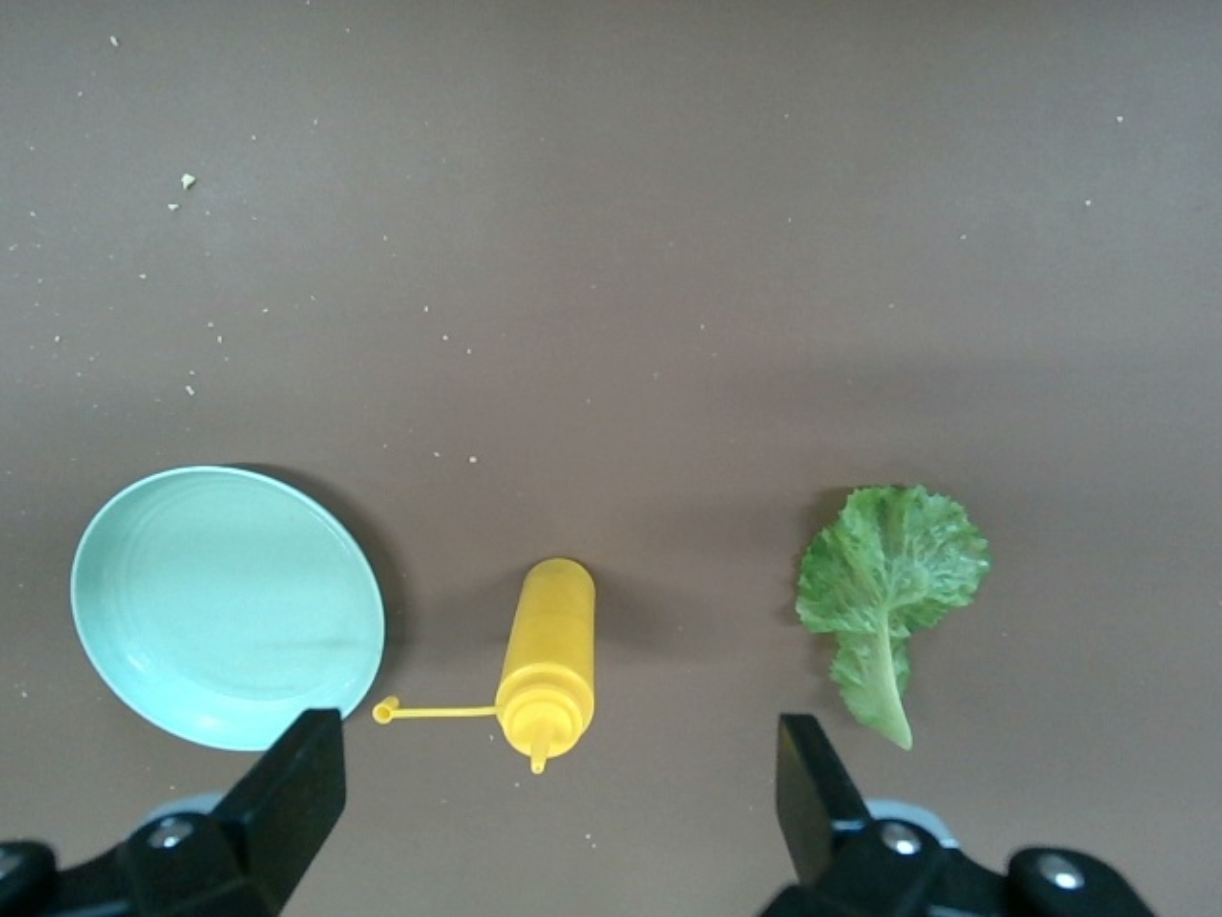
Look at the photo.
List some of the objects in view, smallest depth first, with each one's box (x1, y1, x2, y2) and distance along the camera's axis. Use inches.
1. yellow squeeze bottle: [372, 558, 596, 774], 13.4 in
2. green lettuce leaf: [796, 485, 991, 749], 18.1 in
3. light blue plate: [71, 466, 384, 751], 19.1 in

